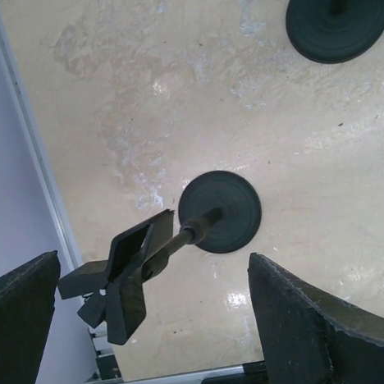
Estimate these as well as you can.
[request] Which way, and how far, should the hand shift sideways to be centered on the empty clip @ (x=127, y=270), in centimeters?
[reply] left by 1.6 centimeters
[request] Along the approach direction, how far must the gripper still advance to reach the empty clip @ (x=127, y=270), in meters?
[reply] 0.016 meters
